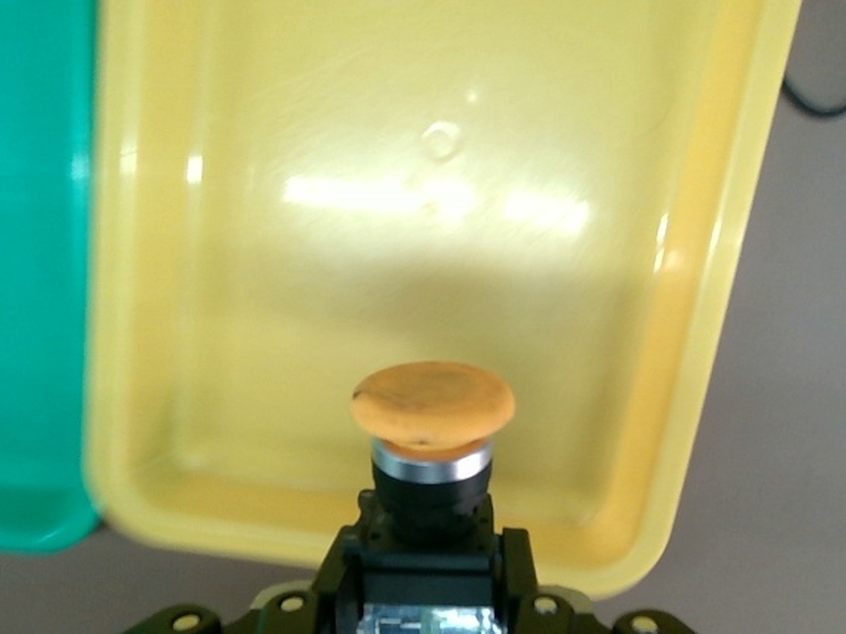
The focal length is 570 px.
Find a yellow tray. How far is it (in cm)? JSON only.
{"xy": [355, 187], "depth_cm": 25.6}
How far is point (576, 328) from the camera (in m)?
0.271
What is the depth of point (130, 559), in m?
0.287
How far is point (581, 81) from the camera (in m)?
0.251
